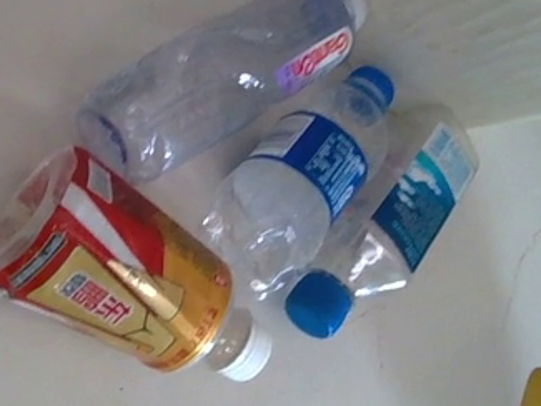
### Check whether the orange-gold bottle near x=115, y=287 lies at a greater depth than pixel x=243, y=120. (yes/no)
no

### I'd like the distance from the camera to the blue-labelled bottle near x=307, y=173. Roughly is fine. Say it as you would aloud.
twelve inches

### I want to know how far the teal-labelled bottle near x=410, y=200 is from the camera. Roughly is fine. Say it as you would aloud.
fourteen inches

